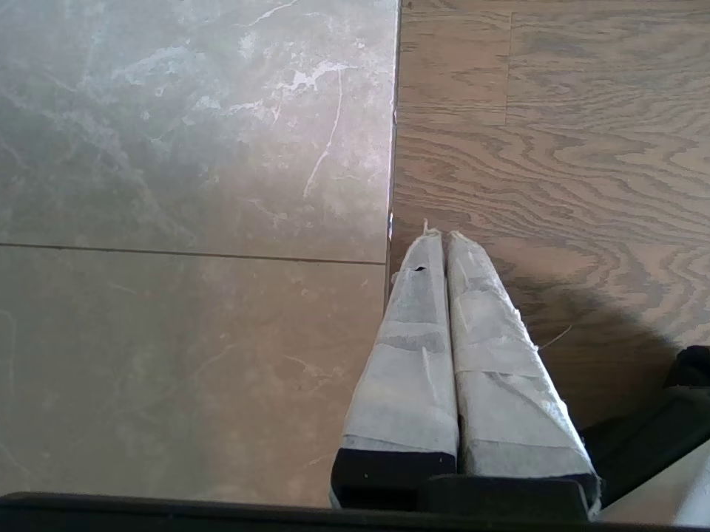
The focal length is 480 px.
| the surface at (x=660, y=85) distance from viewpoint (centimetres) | 52.4 |
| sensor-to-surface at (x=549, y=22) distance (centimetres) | 53.5 |
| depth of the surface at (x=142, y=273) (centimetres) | 62.0 |
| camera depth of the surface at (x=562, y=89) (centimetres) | 54.0 |
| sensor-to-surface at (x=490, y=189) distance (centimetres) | 56.2 |
